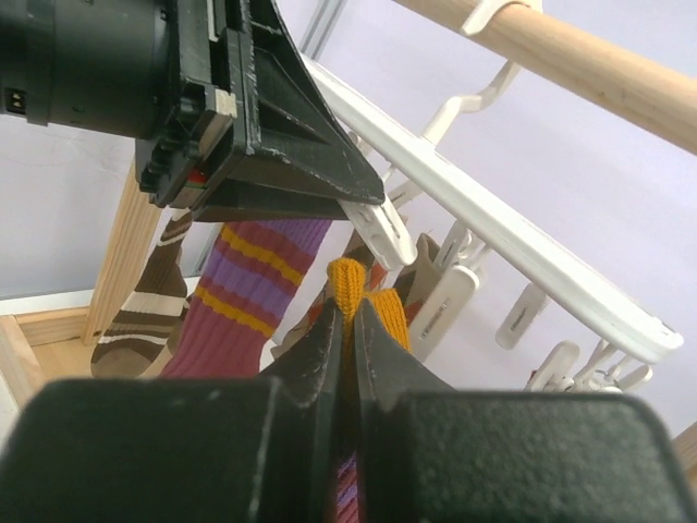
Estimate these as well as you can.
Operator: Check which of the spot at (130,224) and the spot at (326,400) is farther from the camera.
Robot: The spot at (130,224).
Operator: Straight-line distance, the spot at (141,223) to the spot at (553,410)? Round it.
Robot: About 58 cm.
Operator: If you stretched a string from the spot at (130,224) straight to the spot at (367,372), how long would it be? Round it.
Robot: About 53 cm.
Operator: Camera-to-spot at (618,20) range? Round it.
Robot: About 53 cm.
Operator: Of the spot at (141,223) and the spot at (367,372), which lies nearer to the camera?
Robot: The spot at (367,372).
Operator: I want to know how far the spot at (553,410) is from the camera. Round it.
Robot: About 3 cm.
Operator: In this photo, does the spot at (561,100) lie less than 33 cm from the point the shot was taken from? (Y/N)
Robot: N.
